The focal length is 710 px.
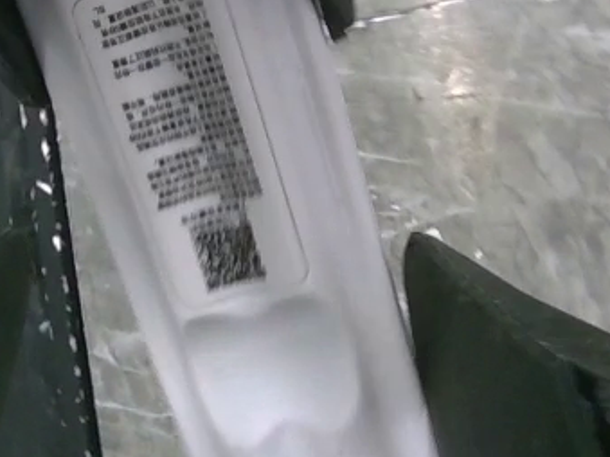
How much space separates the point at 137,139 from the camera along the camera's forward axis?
0.375ft

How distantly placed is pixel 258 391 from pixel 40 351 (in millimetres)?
163

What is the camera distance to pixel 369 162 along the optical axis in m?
0.260

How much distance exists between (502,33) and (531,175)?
5.3 centimetres

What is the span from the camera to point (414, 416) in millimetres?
137

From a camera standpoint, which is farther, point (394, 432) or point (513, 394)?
point (394, 432)

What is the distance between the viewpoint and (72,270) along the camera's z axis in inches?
10.52

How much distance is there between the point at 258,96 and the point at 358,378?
0.178ft

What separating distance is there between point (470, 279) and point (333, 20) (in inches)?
1.90

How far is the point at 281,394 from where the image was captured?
5.18 inches

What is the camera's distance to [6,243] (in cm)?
13.6

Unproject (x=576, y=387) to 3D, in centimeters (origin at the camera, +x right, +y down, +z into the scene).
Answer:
(2.8, 1.7, 7.9)

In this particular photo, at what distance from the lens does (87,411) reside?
0.261 metres

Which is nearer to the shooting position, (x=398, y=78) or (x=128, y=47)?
(x=128, y=47)

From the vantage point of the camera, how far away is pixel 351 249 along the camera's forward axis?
0.124 m

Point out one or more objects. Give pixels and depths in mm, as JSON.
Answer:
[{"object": "remote", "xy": [209, 171], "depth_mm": 116}]

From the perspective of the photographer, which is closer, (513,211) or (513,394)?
(513,394)

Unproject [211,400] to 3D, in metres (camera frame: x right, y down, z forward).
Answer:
(-0.017, 0.031, 0.132)
